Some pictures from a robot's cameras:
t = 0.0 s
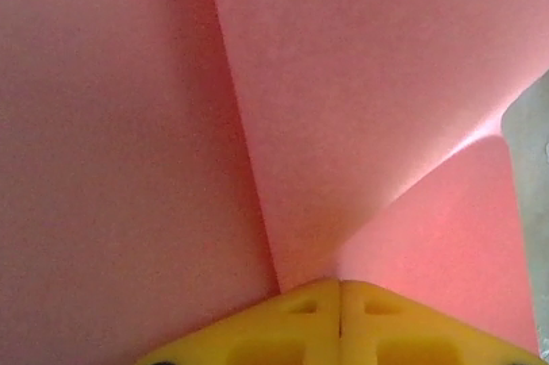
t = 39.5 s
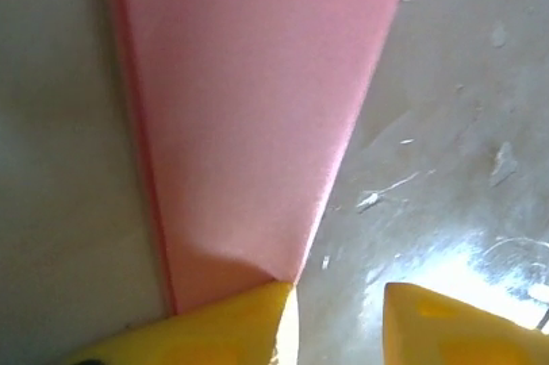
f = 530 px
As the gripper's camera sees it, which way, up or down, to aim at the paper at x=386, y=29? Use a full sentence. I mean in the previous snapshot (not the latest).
Pointing the TCP at the paper at x=386, y=29 means moving it in the image up.
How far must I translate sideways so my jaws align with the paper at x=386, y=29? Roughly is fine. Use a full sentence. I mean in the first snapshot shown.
The sideways correction needed to align the end effector with the paper at x=386, y=29 is 7 millimetres to the right.
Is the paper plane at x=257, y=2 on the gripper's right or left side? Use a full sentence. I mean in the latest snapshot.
Aligning the TCP with the paper plane at x=257, y=2 requires a shift to the left.
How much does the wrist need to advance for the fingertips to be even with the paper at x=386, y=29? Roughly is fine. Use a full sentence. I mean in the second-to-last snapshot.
The axial distance from the jaws to the paper at x=386, y=29 is 15 millimetres.
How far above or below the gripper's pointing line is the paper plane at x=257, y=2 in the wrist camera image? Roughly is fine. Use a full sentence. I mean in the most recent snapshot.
Viewed through the wrist-mounted camera, the paper plane at x=257, y=2 is displaced vertically from the gripper's boresight by 53 millimetres up.
